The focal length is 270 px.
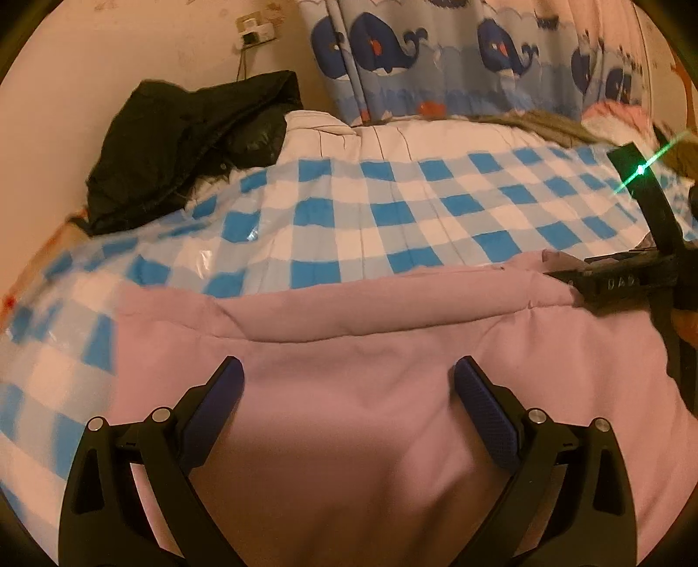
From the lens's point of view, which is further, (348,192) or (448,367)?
(348,192)

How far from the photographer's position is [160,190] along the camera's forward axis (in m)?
0.398

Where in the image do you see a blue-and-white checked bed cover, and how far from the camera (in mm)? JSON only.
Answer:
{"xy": [393, 218], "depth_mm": 372}

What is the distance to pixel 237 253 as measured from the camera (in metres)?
0.330

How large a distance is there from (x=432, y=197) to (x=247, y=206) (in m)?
0.293

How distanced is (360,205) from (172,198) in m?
0.362

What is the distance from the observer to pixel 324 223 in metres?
0.357

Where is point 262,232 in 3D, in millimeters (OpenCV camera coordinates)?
(-115, -73, 348)

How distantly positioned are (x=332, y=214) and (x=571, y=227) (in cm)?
37.7

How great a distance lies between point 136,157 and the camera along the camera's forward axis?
1.193 ft

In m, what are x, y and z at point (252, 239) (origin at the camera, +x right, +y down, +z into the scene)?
(-0.128, -0.063, 0.344)

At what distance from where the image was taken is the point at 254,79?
0.502 metres

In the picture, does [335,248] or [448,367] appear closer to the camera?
[448,367]

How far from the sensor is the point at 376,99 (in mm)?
662

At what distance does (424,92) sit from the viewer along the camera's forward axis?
0.639m

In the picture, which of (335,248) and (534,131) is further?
(534,131)

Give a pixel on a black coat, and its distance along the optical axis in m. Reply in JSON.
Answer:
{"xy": [188, 140], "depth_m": 0.423}

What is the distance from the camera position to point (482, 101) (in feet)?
2.047

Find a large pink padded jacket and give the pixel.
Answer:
(349,349)

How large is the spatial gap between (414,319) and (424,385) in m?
0.038
